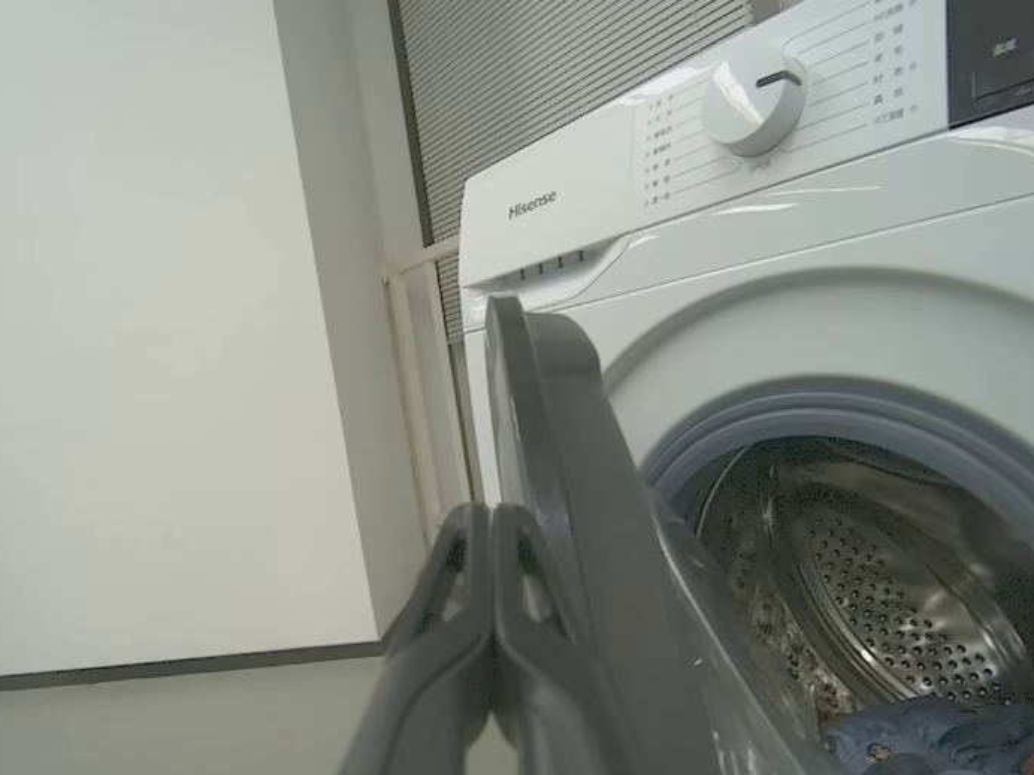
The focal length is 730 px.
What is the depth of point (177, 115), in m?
1.602
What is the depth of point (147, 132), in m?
1.646
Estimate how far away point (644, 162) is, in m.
0.471
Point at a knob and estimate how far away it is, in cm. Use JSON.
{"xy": [758, 82], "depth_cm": 38.3}
